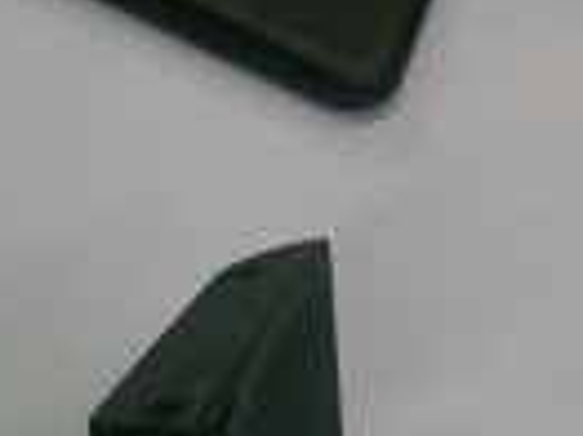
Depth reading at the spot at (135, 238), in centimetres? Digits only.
18.1

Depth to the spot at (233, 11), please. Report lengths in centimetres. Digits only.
20.2

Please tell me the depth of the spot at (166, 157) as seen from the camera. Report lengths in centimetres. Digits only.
19.1

